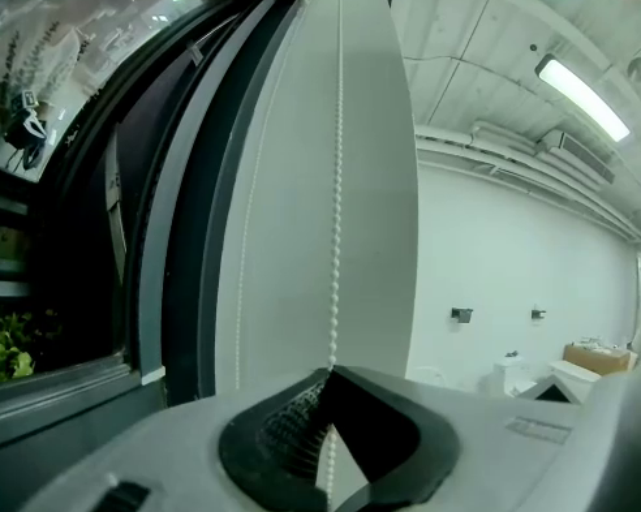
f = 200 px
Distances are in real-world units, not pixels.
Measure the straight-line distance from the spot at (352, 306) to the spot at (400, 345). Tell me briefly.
Straight line: 0.069 m.
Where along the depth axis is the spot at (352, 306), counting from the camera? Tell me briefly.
Somewhere near 0.201 m.
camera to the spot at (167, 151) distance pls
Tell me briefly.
Around 0.161 m.
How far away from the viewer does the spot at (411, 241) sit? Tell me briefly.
Looks like 0.205 m.
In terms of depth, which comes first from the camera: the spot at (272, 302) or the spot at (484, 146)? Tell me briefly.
Pretty sure it's the spot at (272, 302).
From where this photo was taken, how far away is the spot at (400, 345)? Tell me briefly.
Looks like 0.189 m.
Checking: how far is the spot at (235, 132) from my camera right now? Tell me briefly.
Roughly 0.215 m from the viewpoint.
